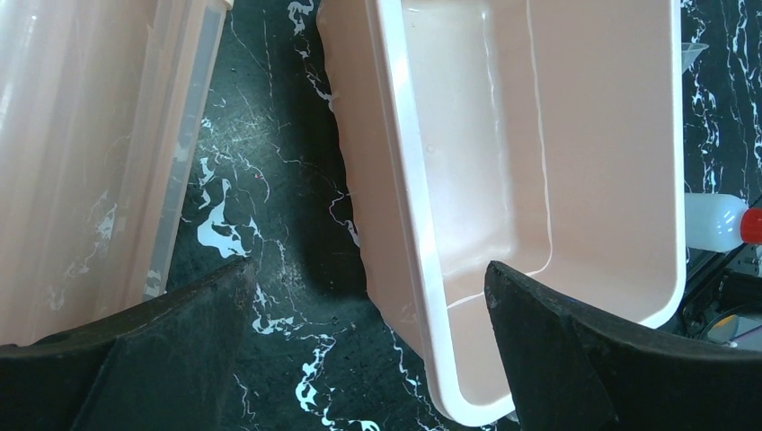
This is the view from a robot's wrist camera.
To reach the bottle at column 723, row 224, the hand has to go right.
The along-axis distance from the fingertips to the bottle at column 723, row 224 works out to 15.4 centimetres.
